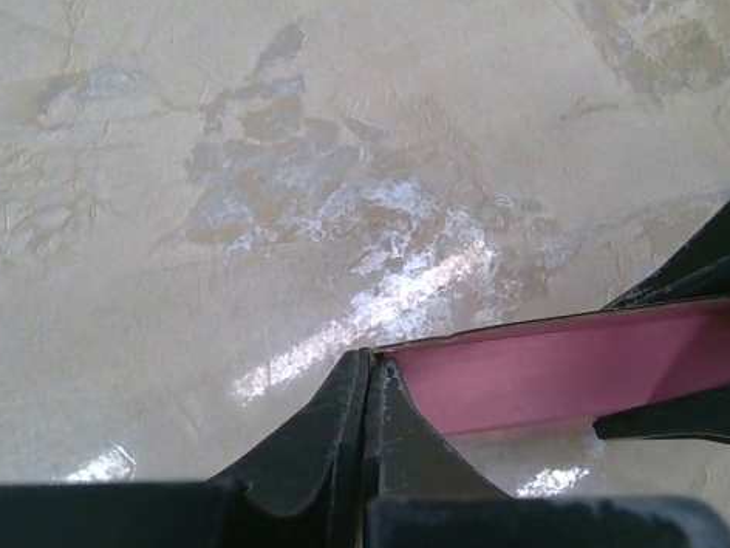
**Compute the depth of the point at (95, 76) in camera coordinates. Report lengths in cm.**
26.3

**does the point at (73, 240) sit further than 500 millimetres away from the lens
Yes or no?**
No.

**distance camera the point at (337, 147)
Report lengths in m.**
0.268

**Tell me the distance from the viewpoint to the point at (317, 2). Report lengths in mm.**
290

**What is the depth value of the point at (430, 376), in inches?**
6.1

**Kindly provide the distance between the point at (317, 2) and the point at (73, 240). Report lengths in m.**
0.156

